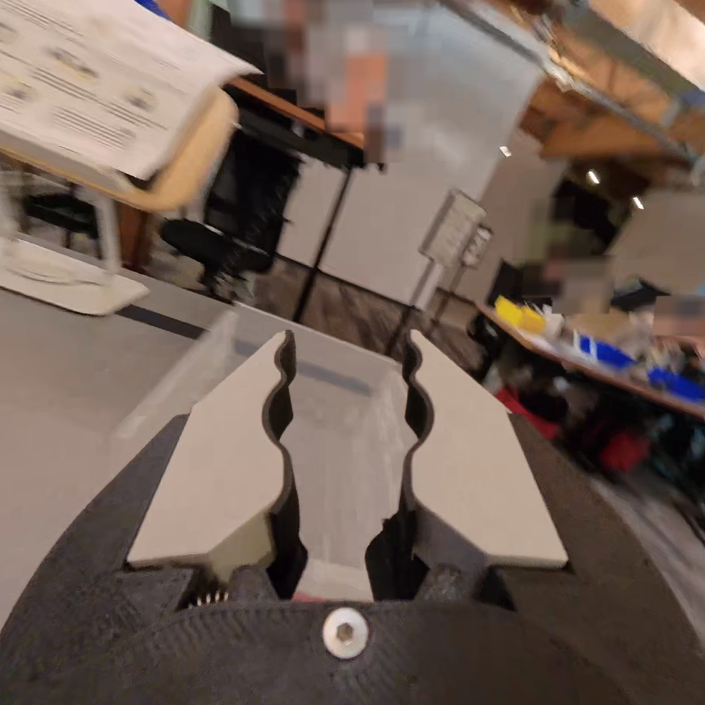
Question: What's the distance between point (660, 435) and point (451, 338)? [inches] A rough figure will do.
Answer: 87 inches

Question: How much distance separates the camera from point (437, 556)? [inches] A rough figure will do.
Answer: 3 inches

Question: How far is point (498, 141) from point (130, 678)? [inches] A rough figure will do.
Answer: 208 inches

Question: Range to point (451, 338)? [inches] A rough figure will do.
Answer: 184 inches

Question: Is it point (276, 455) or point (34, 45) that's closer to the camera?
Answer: point (276, 455)

